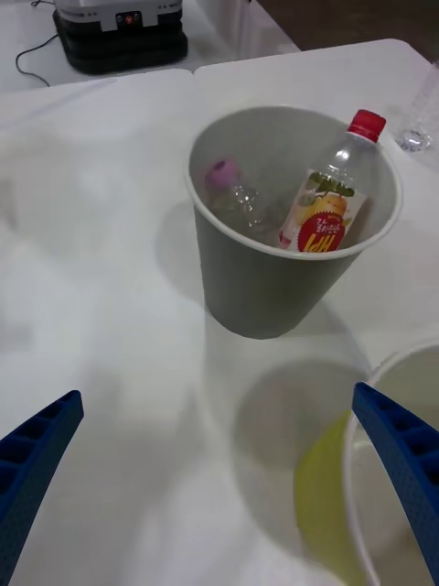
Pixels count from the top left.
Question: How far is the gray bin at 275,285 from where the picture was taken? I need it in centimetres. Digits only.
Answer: 34.3

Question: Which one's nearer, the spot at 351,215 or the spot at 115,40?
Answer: spot at 351,215

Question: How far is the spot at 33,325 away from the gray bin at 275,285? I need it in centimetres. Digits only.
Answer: 33.5

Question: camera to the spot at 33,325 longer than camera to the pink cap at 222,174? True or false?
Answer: True

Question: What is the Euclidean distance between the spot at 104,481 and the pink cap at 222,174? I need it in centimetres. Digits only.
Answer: 36.0

